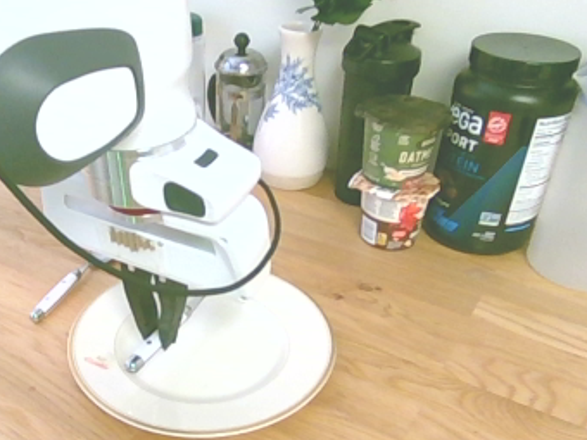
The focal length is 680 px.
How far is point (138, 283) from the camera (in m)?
0.580
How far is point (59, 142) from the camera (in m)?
0.371
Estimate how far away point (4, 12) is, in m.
0.364
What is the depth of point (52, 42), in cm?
35.3
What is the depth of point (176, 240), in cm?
51.3
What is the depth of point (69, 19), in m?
0.366
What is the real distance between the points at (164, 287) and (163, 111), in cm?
16.2
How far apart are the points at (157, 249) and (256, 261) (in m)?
0.080
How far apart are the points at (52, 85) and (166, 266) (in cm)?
20.7
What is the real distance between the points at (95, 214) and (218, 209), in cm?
13.2
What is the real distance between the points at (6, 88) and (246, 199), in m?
0.196
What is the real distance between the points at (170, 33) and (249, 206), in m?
0.129
